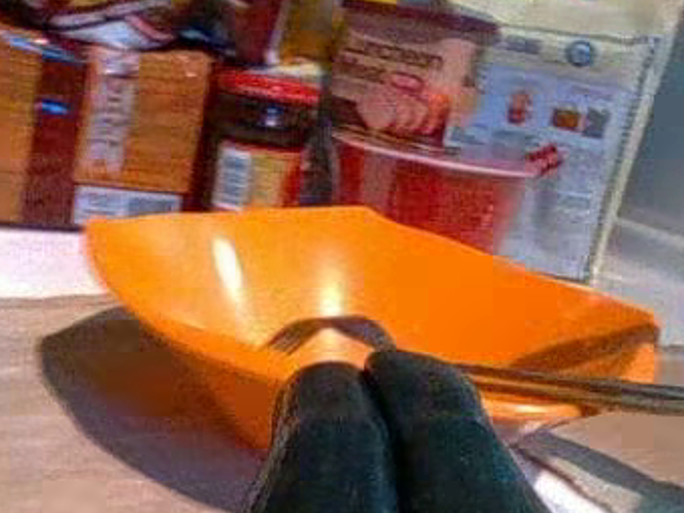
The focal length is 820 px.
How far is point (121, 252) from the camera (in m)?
0.287
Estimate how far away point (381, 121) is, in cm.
49.5
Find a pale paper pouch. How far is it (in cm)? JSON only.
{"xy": [570, 77], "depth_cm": 53.2}
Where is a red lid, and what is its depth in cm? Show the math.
Pixel: (252, 83)
Opposite edges: (221, 77), (317, 96)
Size in the image = sqrt((317 - 221)^2 + (96 - 77)^2) = 98 px
Actual size: about 5.7 cm
Depth = focal length * actual size / size in the image = 820 * 5.7 / 98 = 47.7 cm
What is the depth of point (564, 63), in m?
0.531
